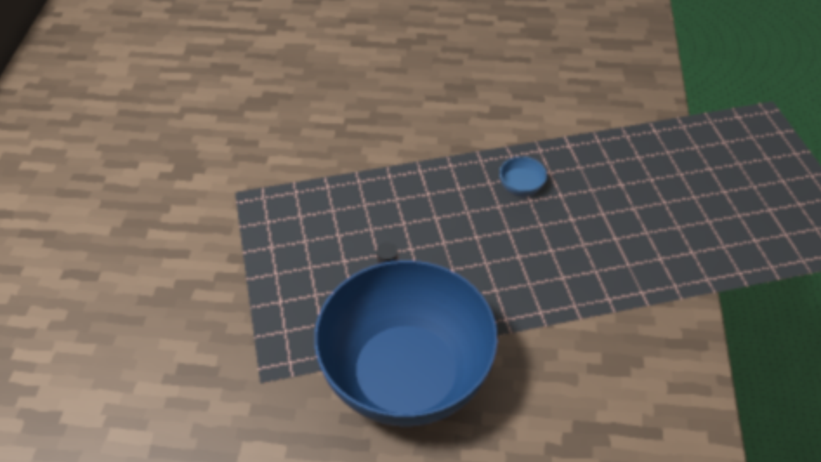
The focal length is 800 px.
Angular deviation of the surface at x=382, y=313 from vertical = 42 deg
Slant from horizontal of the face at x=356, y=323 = 51 deg
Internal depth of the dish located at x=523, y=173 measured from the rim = 1.4 cm
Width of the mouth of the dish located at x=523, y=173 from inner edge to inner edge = 5.2 cm
